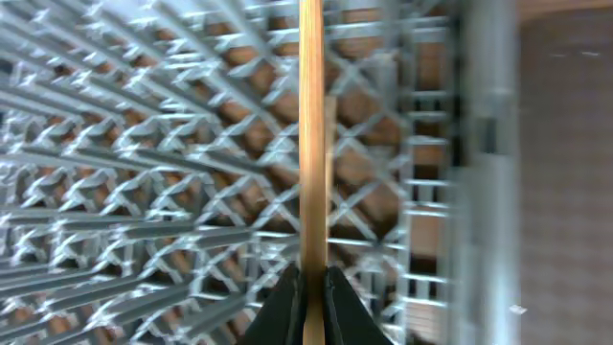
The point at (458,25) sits 234 millimetres from the camera.
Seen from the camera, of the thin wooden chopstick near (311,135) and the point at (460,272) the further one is the point at (460,272).
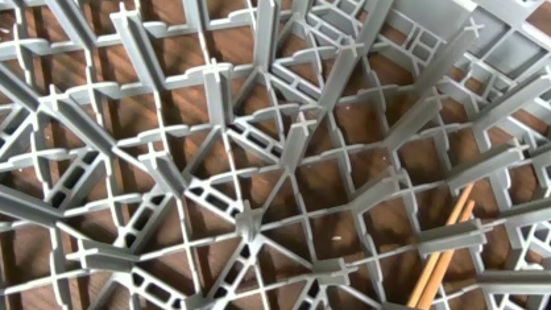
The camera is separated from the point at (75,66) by 312 millimetres.
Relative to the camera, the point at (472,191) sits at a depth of 308 millimetres.
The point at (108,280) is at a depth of 271 millimetres.
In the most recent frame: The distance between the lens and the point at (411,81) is 332 millimetres.
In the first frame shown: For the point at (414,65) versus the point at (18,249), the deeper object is the point at (18,249).
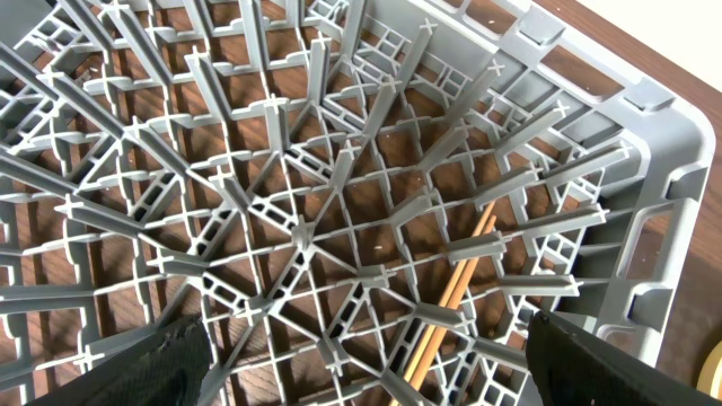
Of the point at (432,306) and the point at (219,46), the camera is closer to the point at (432,306).
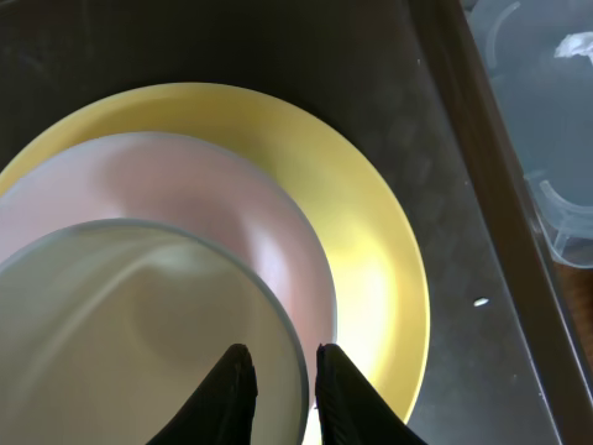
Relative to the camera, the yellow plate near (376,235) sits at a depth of 168 millimetres.
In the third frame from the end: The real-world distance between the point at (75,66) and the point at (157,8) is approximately 71 millimetres.
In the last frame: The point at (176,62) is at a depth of 174 millimetres.
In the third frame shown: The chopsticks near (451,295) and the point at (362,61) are 209 millimetres apart.
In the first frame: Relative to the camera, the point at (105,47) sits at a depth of 305 millimetres.
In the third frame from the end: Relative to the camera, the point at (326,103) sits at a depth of 301 millimetres.
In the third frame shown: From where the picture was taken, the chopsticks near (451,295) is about 278 millimetres away.
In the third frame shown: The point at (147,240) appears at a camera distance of 259 millimetres.
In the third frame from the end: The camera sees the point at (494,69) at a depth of 327 millimetres.
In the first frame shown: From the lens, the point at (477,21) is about 185 millimetres away.
